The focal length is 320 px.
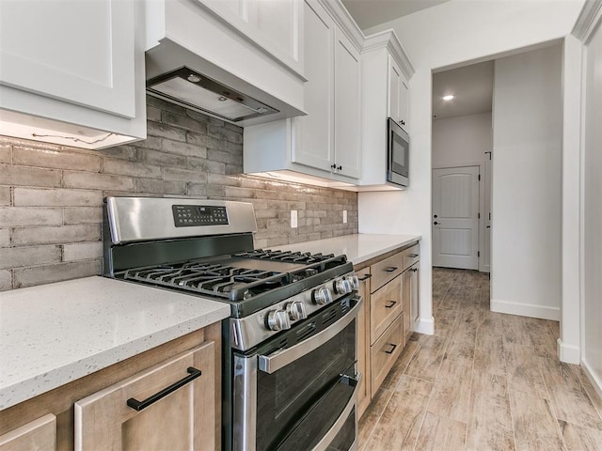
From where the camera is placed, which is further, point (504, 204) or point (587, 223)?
point (504, 204)

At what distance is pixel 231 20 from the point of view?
3.69 ft

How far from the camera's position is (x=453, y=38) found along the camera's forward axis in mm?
2881

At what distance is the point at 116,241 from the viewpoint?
45.1 inches

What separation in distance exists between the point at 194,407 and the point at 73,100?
31.4 inches

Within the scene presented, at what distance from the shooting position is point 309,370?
3.56 ft

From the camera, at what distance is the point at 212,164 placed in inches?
64.6

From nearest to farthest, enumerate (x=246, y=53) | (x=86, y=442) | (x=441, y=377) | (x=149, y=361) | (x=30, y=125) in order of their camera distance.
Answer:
1. (x=86, y=442)
2. (x=149, y=361)
3. (x=30, y=125)
4. (x=246, y=53)
5. (x=441, y=377)

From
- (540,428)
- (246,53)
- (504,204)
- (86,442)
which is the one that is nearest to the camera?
(86,442)

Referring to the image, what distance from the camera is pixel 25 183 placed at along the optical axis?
1.00m

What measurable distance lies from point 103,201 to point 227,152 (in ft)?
2.31

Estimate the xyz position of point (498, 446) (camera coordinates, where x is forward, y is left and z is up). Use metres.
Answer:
(1.55, -0.94, -1.06)

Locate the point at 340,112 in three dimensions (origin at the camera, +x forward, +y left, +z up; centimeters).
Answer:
(221, -27, 77)

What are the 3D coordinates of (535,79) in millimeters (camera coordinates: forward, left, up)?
(3490, -2523, 1572)

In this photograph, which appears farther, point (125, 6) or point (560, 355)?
point (560, 355)

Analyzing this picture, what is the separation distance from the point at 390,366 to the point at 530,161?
2.89m

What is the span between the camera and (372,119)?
8.45 feet

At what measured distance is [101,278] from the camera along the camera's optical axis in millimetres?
1126

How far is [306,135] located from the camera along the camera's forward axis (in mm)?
1799

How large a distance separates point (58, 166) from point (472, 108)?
6.09 metres

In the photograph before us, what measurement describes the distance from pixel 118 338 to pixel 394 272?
1.83 m

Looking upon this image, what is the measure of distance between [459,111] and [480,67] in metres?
1.79
